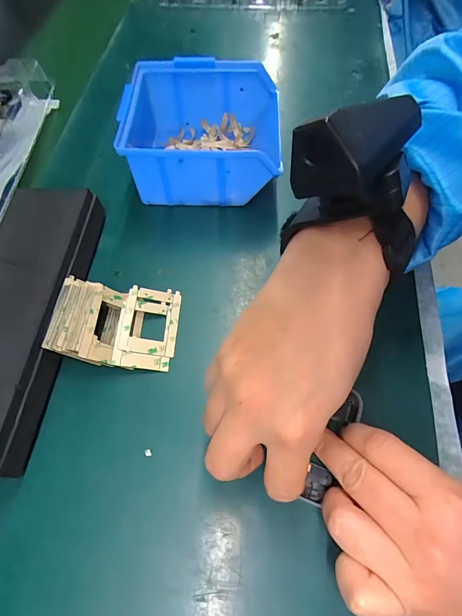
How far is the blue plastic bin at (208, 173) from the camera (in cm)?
32.2
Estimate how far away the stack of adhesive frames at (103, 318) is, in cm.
25.9
